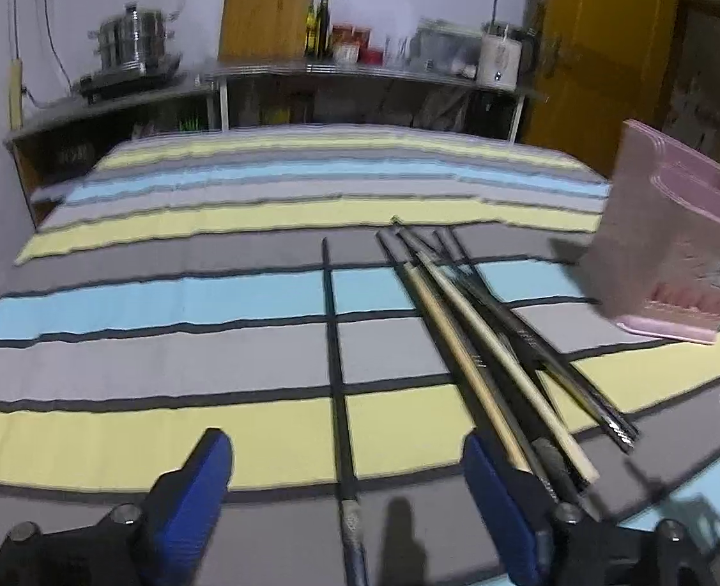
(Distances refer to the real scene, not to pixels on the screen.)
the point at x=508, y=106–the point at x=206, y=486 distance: 1.587 metres
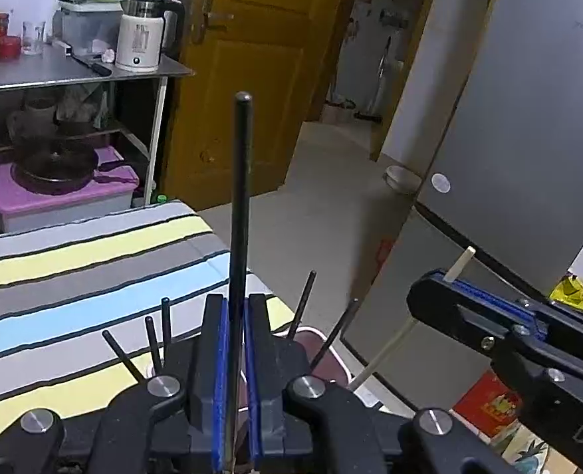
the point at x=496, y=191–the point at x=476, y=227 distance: 0.118 metres
